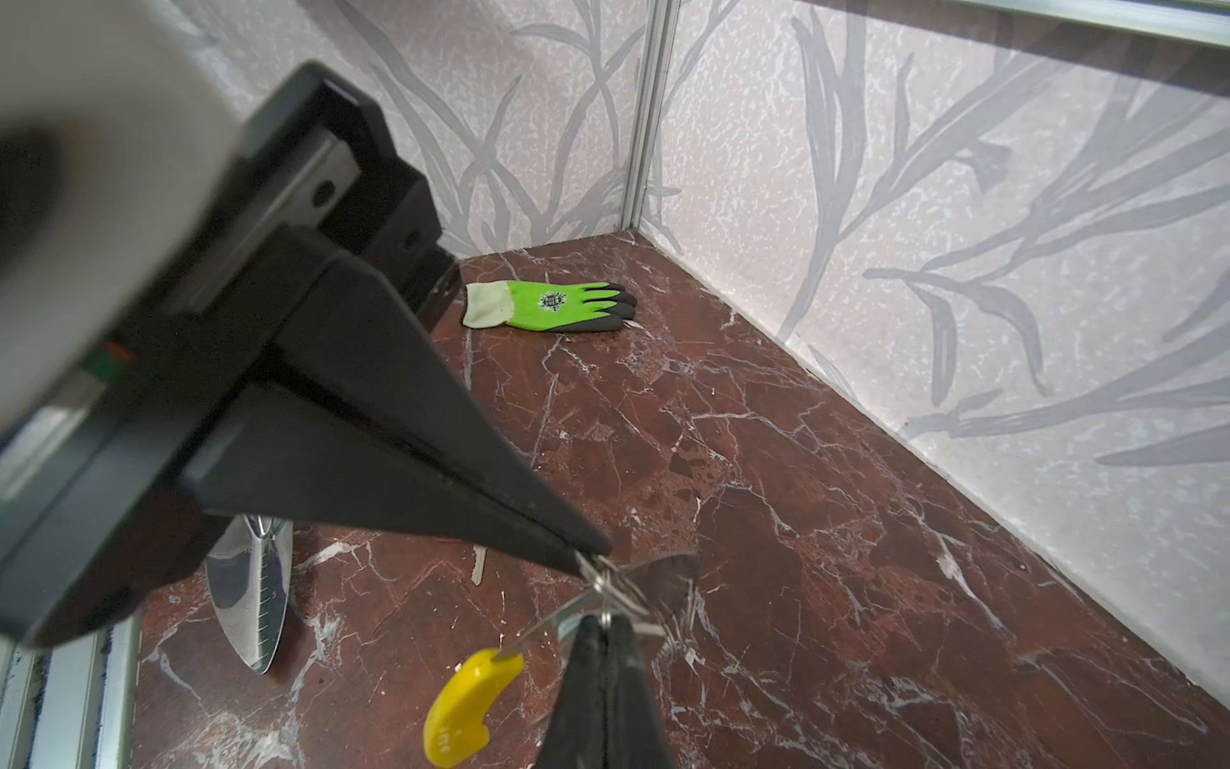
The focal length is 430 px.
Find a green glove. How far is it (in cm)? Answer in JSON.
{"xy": [527, 305], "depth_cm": 60.0}
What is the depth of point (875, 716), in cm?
31.9
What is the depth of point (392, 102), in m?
0.577
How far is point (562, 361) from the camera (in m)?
0.550
